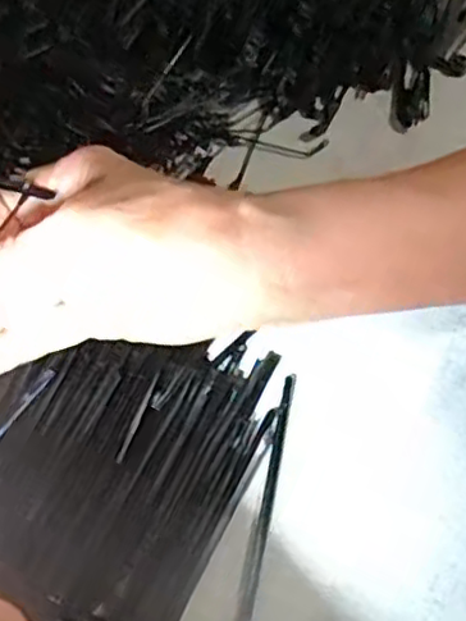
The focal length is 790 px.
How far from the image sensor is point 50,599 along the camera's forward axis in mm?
306

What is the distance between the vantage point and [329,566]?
1.047 ft

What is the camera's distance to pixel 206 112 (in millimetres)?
401

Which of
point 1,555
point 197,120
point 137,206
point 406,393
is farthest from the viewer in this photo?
point 197,120

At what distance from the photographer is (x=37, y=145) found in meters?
0.395

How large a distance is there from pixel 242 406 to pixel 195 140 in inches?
5.54

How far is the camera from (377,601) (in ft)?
1.030

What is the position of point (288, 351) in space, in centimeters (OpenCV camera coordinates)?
(2.5, 1.7, 35.2)

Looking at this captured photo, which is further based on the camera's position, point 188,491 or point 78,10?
point 78,10

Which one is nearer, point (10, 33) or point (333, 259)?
point (333, 259)

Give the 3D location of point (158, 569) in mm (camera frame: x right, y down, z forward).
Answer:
(-29, 99, 316)

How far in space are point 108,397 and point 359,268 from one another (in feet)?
0.404

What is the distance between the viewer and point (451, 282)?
30.1 centimetres

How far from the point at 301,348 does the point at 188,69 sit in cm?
15.9

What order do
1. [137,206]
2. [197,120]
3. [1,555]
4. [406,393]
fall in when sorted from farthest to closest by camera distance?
1. [197,120]
2. [406,393]
3. [1,555]
4. [137,206]

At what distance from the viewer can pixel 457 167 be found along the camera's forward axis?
296 millimetres

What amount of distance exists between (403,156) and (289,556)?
0.200 metres

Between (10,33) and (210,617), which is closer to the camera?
(210,617)

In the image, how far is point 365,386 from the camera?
1.147 feet

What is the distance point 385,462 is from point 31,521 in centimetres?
14.5

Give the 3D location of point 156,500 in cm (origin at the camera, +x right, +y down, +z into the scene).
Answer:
(-3.1, 7.6, 32.6)

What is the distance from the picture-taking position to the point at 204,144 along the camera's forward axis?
0.397 metres

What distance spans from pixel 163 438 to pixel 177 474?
0.051 feet
